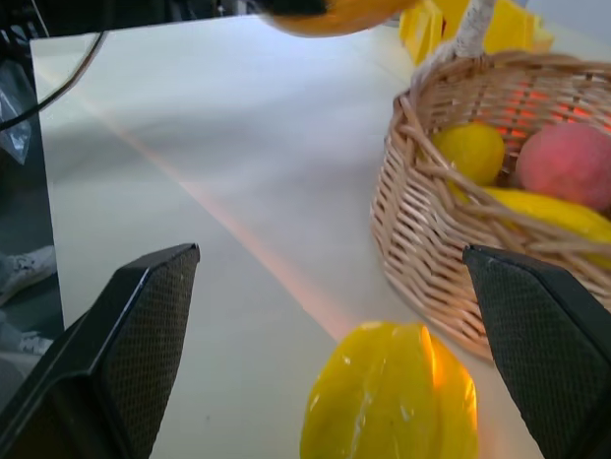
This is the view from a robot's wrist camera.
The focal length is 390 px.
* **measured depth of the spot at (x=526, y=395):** 3.0 inches
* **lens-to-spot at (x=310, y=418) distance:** 5.9 inches
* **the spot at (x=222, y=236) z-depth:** 10.6 inches
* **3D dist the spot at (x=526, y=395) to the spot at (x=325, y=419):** 3.6 inches
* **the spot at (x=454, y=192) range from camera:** 7.1 inches
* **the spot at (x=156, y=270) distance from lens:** 3.0 inches
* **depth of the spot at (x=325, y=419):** 5.8 inches
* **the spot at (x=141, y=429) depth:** 2.6 inches
